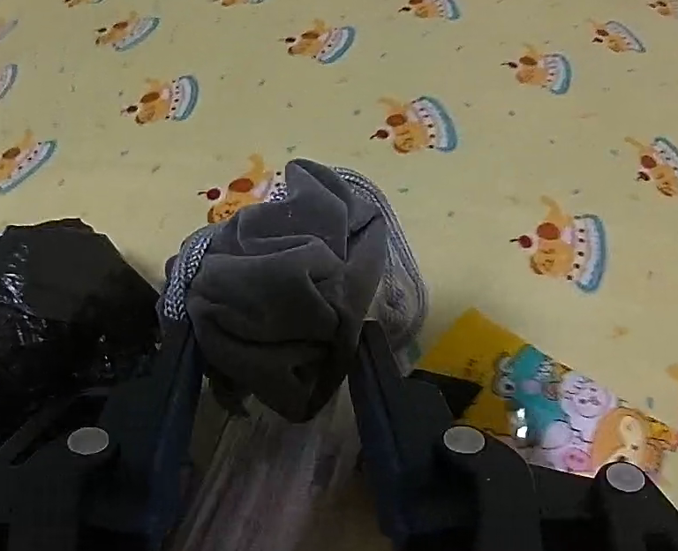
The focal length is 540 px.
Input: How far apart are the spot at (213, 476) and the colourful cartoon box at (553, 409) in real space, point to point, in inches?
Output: 3.5 in or so.
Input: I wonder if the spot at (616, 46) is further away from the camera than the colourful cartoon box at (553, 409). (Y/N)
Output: Y
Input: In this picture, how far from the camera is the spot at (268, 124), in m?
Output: The depth is 0.224 m.
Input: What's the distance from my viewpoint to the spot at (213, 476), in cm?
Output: The depth is 13.8 cm.
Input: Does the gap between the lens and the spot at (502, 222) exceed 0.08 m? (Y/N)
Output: Y
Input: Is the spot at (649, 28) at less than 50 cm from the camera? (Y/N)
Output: Y
